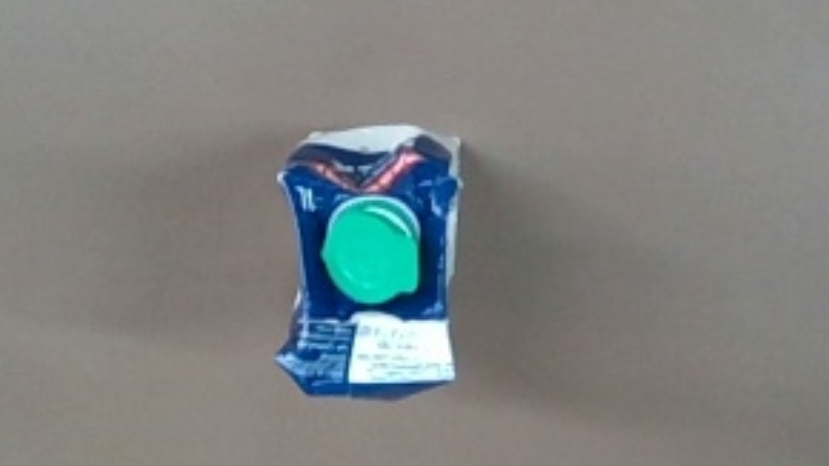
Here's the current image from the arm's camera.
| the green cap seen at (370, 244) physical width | 3.1 centimetres |
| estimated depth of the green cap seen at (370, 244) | 35.5 centimetres |
